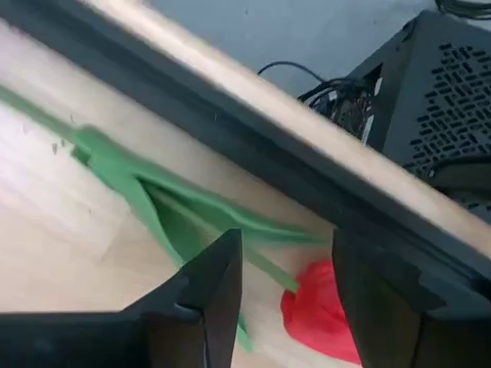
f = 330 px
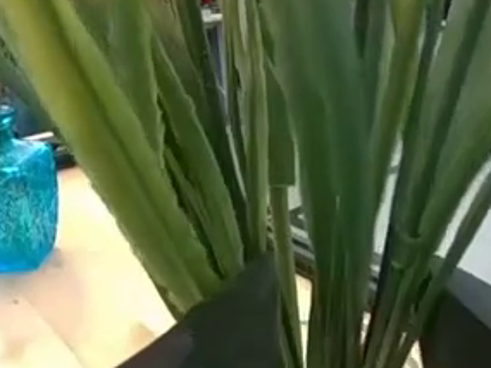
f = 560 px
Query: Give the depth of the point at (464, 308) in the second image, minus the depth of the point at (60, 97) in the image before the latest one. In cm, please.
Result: -4.8 cm
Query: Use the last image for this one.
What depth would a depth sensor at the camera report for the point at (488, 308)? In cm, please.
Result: About 7.7 cm
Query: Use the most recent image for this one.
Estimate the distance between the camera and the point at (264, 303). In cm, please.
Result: About 8.3 cm
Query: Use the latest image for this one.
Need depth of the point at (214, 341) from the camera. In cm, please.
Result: About 6.9 cm
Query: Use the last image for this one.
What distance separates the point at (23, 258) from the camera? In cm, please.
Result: About 46.2 cm
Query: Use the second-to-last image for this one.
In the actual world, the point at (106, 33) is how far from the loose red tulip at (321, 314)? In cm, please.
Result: About 12.1 cm
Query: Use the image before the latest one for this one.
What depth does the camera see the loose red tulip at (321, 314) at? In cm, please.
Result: About 11.6 cm
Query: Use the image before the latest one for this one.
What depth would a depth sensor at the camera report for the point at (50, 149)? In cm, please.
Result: About 12.7 cm
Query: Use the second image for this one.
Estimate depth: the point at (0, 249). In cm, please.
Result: About 45.4 cm
